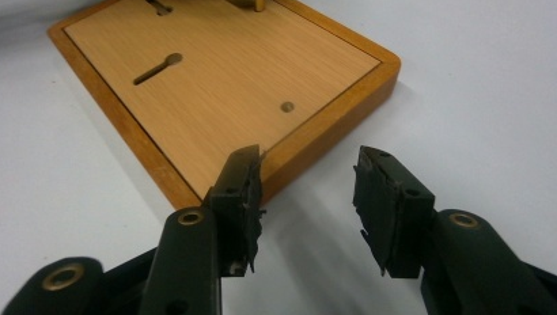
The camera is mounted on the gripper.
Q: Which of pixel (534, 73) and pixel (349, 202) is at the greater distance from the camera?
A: Pixel (534, 73).
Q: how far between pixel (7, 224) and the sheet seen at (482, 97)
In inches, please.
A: Roughly 9.3 inches.
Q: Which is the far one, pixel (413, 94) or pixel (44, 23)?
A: Pixel (44, 23).
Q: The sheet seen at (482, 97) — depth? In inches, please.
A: Roughly 5.9 inches.
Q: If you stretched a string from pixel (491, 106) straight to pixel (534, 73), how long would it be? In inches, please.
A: Roughly 1.4 inches.
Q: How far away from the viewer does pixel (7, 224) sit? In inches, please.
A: Roughly 5.3 inches.
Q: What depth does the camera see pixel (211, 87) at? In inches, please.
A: Roughly 5.5 inches.
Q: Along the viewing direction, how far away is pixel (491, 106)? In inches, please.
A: Roughly 5.7 inches.
